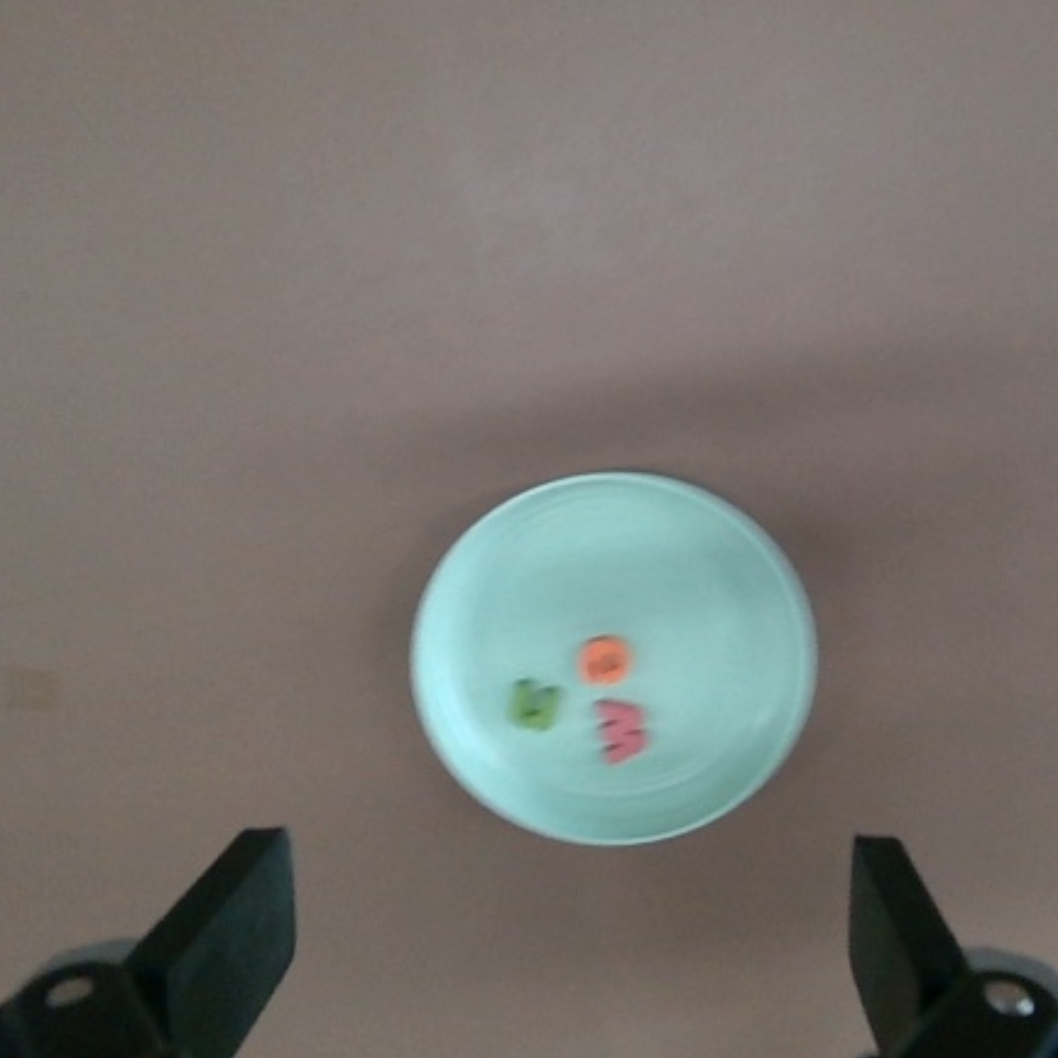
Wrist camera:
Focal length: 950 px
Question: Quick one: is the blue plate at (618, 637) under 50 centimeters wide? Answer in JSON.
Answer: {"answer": true}

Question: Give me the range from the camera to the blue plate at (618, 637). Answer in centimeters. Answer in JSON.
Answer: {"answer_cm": 49.3}

